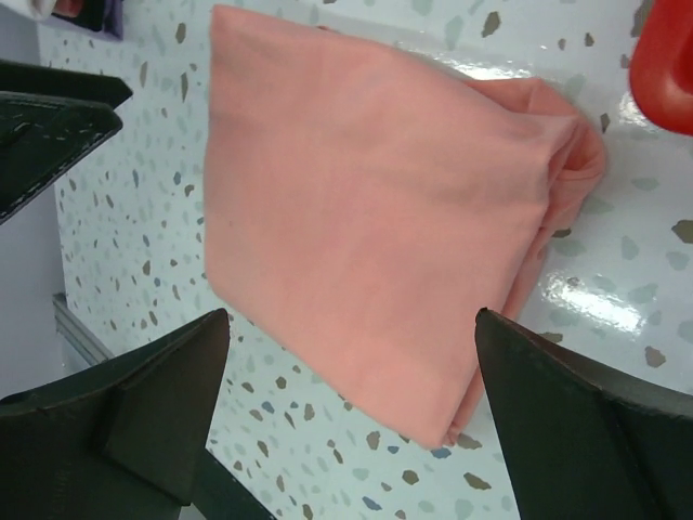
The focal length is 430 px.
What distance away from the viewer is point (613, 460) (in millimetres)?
70

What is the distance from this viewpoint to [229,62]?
11.19 inches

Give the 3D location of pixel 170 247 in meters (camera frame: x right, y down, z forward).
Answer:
(-0.207, -0.021, 0.475)

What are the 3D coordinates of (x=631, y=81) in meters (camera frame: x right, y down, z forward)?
(0.086, -0.057, 0.131)

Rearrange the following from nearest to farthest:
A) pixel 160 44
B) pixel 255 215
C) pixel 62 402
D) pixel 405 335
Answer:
pixel 62 402
pixel 405 335
pixel 255 215
pixel 160 44

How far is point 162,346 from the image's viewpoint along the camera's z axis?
10.4 centimetres

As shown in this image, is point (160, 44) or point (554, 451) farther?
point (160, 44)

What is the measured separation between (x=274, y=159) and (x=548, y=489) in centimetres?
25.4

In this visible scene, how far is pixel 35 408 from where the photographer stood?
0.199ft

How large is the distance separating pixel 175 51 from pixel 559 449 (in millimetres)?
438

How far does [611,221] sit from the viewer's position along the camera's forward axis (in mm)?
210

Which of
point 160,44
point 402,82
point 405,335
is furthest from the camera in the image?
point 160,44

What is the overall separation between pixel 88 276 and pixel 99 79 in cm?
47.0

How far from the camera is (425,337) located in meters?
0.270

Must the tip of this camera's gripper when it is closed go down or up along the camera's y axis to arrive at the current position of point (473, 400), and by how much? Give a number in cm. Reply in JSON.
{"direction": "down", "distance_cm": 6.6}

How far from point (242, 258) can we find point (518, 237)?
0.205 metres

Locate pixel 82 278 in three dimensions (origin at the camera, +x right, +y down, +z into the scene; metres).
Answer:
(-0.428, 0.019, 0.663)

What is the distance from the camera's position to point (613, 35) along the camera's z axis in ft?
0.631

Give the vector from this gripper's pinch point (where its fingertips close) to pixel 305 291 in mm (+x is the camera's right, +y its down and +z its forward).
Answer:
(-35, 1, 164)

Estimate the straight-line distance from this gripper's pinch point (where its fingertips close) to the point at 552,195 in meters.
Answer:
0.119

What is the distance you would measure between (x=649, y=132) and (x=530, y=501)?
0.573 ft

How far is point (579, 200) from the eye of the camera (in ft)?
0.658

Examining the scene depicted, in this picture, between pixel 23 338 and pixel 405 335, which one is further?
pixel 23 338

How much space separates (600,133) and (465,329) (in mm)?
124

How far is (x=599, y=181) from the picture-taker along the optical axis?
209 millimetres

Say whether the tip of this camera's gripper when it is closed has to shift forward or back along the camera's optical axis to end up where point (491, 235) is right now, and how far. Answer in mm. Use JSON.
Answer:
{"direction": "forward", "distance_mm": 72}

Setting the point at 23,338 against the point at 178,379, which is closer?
the point at 178,379
